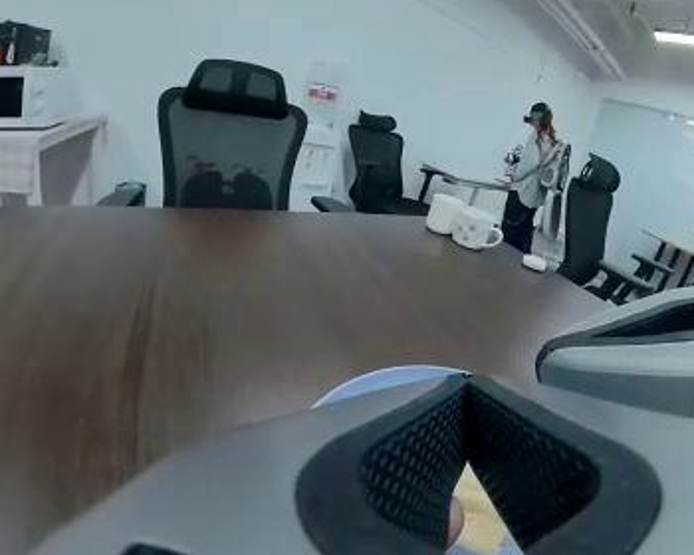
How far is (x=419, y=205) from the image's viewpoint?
2.676 meters

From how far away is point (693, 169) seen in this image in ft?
7.526

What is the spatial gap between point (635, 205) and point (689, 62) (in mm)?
2779

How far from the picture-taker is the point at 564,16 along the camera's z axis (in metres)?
2.341

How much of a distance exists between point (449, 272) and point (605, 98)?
19.317ft

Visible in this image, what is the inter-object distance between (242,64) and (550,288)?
4.113 feet

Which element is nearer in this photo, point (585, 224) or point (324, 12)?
point (585, 224)

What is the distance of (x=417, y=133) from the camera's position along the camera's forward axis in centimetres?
288.8

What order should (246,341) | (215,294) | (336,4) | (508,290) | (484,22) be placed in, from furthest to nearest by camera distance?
(484,22) > (336,4) > (508,290) > (215,294) > (246,341)

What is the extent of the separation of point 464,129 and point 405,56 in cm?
110.1

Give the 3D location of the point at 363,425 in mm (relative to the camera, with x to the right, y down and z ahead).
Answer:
(2, 36, 73)

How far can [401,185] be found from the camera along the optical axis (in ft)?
9.014

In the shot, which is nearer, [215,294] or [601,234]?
[215,294]

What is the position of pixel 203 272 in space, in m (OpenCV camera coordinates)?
(-0.209, -0.004, 0.457)

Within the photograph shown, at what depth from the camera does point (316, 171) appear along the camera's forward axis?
261.2cm

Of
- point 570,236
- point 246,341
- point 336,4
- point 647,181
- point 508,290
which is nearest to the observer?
point 246,341

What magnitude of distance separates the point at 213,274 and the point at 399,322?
0.902ft

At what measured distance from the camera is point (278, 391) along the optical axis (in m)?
0.301

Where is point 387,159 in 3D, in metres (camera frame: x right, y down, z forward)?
(0.338, -1.110, 2.724)

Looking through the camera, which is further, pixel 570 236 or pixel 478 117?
pixel 478 117

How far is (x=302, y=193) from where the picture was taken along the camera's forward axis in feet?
8.689

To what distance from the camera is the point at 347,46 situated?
2318 millimetres

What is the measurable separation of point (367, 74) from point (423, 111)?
0.724 meters
